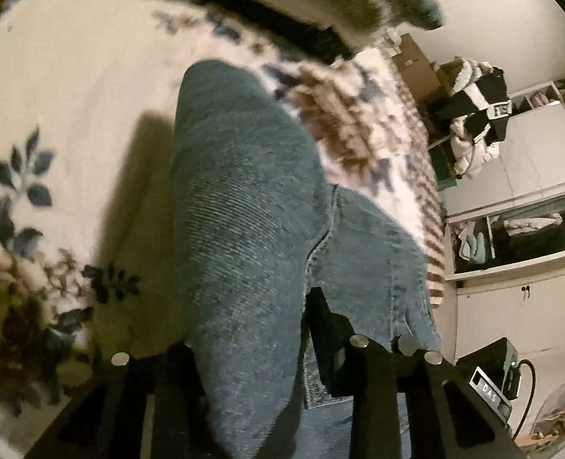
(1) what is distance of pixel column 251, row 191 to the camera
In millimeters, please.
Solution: about 97 mm
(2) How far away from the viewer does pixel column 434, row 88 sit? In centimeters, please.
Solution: about 150.6 cm
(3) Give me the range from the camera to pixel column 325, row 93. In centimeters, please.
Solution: about 31.1 cm
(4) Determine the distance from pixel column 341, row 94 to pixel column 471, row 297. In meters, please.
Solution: about 3.190 m
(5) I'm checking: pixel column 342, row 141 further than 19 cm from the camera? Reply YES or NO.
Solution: YES
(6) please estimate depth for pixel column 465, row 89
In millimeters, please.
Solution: about 1275 mm
